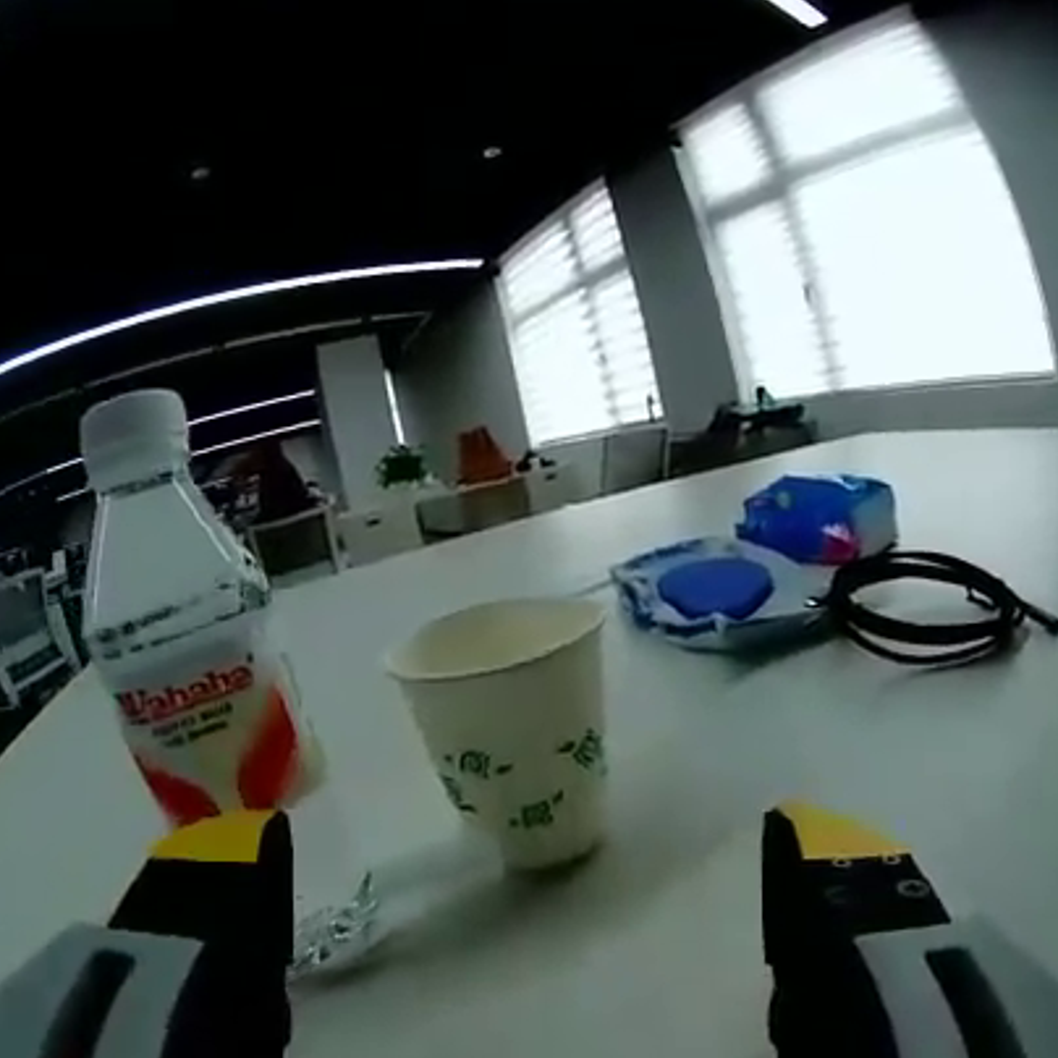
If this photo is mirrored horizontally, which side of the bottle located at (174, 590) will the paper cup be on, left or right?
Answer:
left
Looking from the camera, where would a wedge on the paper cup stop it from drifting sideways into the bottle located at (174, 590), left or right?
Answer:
left
